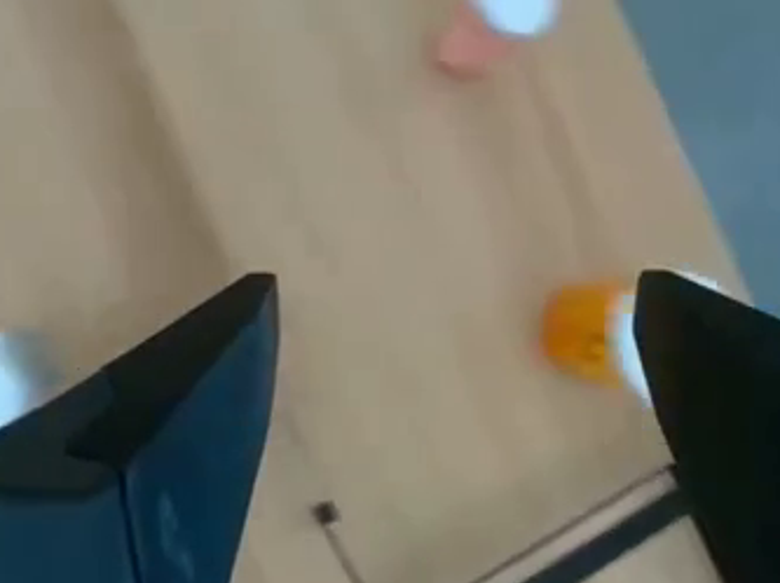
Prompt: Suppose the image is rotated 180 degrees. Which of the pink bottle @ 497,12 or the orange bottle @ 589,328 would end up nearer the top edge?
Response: the orange bottle

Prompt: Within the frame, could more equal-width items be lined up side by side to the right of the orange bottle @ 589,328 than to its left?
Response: no

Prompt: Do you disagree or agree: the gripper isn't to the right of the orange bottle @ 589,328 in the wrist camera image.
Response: agree

